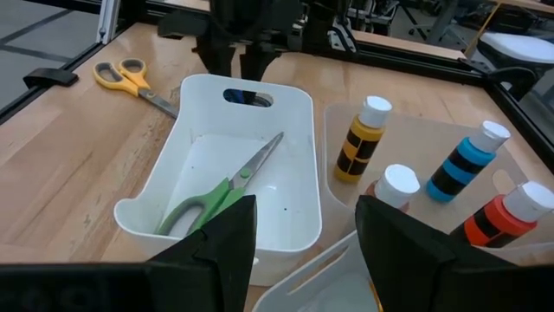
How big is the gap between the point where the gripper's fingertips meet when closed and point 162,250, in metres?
0.122

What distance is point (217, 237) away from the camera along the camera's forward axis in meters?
0.070

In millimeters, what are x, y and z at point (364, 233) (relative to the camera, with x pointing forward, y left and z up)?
(96, -30, -26)

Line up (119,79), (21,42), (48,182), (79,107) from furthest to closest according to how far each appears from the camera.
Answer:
1. (21,42)
2. (119,79)
3. (79,107)
4. (48,182)

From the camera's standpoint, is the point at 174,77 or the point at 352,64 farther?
the point at 352,64

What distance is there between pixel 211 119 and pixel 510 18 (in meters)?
3.746

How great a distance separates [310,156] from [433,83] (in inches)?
17.04

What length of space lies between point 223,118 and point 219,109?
0.041ft

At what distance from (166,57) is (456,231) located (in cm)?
48.0

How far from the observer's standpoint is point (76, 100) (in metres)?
0.363

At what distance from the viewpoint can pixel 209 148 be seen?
0.330 metres

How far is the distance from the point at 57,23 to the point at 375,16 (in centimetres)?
239.2

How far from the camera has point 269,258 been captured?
18.5 centimetres

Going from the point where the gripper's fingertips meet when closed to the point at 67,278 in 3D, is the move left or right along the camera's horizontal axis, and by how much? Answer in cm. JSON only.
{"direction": "left", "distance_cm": 3.7}

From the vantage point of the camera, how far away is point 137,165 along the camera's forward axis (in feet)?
0.997

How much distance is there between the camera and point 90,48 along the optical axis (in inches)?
17.67

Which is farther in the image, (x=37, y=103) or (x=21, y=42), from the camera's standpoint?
(x=21, y=42)

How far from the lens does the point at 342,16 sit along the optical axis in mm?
534

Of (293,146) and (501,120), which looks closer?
(293,146)

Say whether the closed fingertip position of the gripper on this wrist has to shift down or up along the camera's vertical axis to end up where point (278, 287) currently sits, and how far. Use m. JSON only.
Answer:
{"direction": "down", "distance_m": 0.055}

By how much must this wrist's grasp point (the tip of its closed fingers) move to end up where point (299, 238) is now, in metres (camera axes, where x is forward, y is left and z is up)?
(0.146, -0.008, -0.055)

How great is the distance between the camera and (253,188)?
298mm

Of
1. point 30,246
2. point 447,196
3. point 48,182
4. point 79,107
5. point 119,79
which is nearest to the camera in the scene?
point 30,246

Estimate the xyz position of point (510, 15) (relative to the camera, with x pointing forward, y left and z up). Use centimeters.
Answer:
(281.0, -234.1, 144.0)

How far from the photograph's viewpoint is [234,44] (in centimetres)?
32.5

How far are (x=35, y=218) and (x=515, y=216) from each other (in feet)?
1.330

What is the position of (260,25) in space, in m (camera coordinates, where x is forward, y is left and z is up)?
(0.301, 0.020, 0.142)
